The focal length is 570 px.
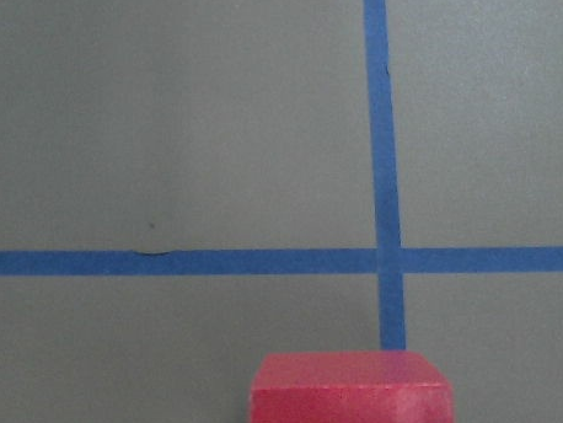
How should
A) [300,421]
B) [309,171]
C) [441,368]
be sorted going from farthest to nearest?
[309,171] > [441,368] > [300,421]

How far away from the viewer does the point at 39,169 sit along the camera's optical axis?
0.814 feet

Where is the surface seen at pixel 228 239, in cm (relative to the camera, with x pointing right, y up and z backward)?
(-2.2, -1.1, -23.5)

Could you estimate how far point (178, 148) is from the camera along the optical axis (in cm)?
24.5

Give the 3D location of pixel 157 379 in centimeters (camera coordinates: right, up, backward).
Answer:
(-4.8, -6.5, -22.6)

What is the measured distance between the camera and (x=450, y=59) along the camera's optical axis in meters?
0.245

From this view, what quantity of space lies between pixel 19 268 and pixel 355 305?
5.44 inches

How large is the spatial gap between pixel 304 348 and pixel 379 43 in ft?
0.441

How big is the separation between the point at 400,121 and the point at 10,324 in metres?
0.180

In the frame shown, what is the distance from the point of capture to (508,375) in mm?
216

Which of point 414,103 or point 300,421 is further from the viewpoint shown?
point 414,103

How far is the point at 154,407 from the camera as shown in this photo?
22.4 centimetres

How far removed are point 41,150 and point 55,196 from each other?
22 mm

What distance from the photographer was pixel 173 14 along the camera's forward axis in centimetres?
25.9

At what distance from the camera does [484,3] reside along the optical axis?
0.819 feet

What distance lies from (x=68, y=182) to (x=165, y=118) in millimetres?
49

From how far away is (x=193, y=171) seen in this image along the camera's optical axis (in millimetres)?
243

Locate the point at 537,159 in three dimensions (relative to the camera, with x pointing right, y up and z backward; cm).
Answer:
(10.7, 2.2, -23.3)

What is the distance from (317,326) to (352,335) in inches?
0.54

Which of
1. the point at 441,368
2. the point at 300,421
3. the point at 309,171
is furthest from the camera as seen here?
the point at 309,171

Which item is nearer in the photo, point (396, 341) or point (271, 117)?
point (396, 341)

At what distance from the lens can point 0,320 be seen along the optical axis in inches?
9.29
